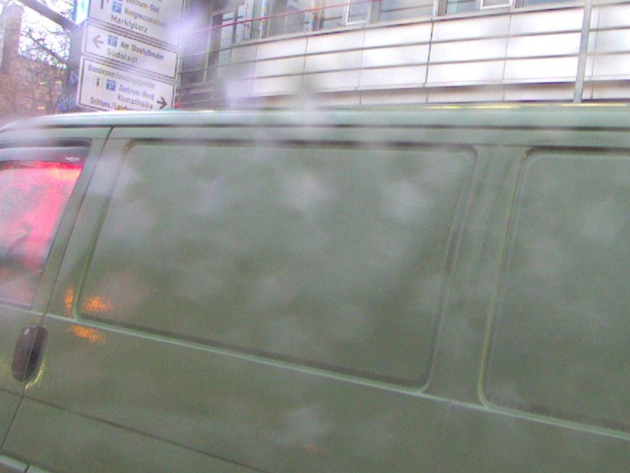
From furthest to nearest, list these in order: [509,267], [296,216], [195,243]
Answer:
[195,243] → [296,216] → [509,267]

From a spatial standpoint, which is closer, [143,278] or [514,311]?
[514,311]

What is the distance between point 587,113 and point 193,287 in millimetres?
993

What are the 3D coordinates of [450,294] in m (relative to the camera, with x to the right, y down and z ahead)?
(0.25, 0.10, 1.37)

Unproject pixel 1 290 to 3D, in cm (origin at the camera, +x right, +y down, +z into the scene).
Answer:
(-112, 19, 277)

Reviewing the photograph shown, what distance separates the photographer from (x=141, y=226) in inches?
83.4

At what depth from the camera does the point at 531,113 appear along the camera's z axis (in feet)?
5.18

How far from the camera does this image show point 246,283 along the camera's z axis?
1.65 m

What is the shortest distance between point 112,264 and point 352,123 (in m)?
0.79

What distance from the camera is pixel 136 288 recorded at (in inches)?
79.2

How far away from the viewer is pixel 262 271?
71.6 inches

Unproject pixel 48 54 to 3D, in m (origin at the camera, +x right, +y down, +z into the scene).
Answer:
(-5.40, -3.56, 15.82)

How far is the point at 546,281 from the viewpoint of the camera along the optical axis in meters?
1.27

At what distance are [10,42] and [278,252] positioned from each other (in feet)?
51.2

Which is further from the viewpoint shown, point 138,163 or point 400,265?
point 138,163

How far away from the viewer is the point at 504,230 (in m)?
1.39

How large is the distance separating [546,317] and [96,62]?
622 inches

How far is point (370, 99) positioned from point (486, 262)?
0.57 m

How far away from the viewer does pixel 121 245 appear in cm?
212

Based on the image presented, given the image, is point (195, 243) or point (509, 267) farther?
point (195, 243)

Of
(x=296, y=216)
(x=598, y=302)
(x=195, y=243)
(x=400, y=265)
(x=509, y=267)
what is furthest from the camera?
(x=195, y=243)

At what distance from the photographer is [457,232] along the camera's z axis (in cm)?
140

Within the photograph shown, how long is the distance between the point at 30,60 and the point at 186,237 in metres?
15.2
